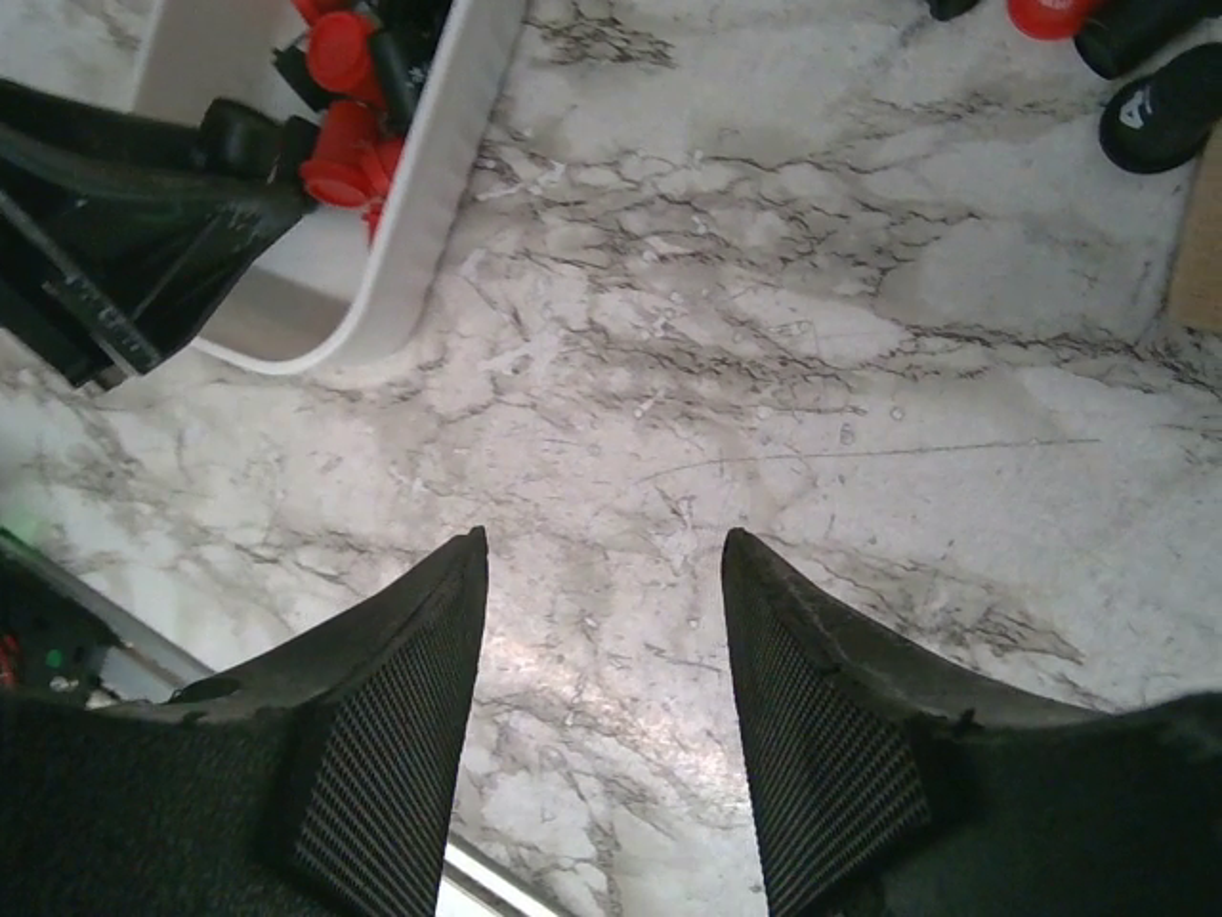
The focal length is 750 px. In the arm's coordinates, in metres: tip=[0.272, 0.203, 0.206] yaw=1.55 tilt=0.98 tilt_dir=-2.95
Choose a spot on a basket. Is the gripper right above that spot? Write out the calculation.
Basket: at (449, 172)
Going straight down, the gripper lands at: (732, 531)
Gap right in the image ≈ -0.123 m
Gap up in the image ≈ 0.165 m
Image right, in the arm's axes = (cos(yaw), sin(yaw)) = (cos(1.55), sin(1.55)) = (0.021, 1.000)
Image up, in the arm's axes = (-sin(yaw), cos(yaw)) = (-1.000, 0.021)
Move = gap right · image right + gap up · image up = -0.123 · (0.021, 1.000) + 0.165 · (-1.000, 0.021) = (-0.168, -0.120) m
Goal = tip + move = (0.272, 0.203) + (-0.168, -0.120) = (0.104, 0.083) m
Distance to move = √((-0.168)² + (-0.120)²) = 0.206 m
Lined up (within 0.02 m)? 0.206 ≥ 0.02, so no
